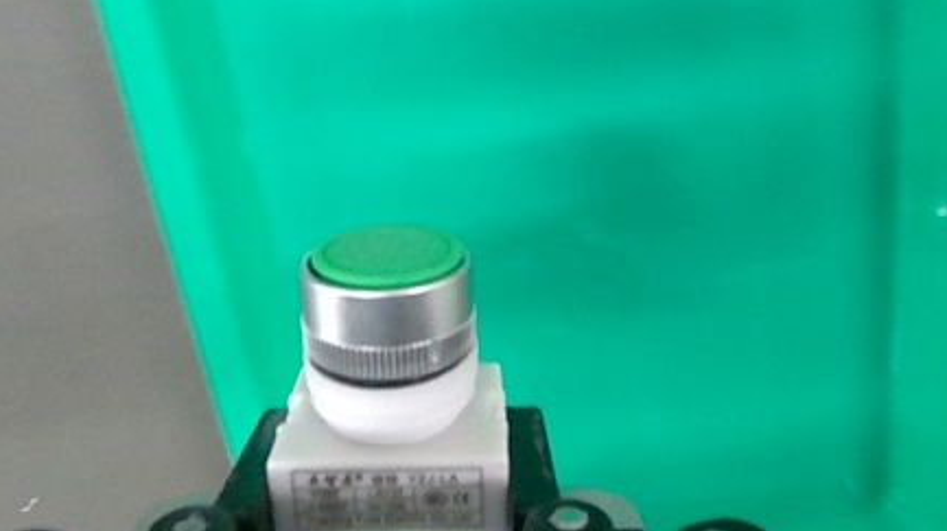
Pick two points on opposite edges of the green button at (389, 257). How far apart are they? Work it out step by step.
Actual size ≈ 2.6 cm
Edge pixels: (311, 266), (465, 249)
Apparent size = √((465 − 311)² + (266 − 249)²) = 155 px
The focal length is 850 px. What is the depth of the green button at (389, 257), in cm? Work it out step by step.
Depth = focal length × actual size / apparent size = 850 × 2.6 / 155 = 14.3 cm
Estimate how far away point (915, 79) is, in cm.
27.1
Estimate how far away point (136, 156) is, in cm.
28.6
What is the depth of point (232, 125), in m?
0.278
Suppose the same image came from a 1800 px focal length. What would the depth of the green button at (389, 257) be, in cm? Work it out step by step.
Depth = focal length × actual size / apparent size = 1800 × 2.6 / 155 = 30.2 cm
